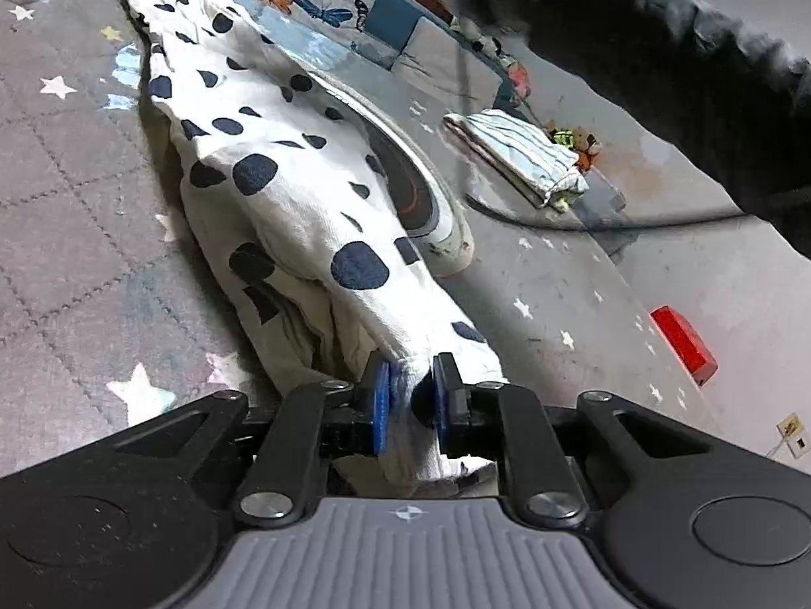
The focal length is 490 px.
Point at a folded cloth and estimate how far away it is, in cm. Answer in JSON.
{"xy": [517, 153], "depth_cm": 73.5}
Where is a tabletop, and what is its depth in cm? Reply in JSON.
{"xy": [10, 190], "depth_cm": 15.3}
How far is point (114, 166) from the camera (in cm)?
21.1
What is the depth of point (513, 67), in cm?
260.3
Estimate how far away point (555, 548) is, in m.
0.052
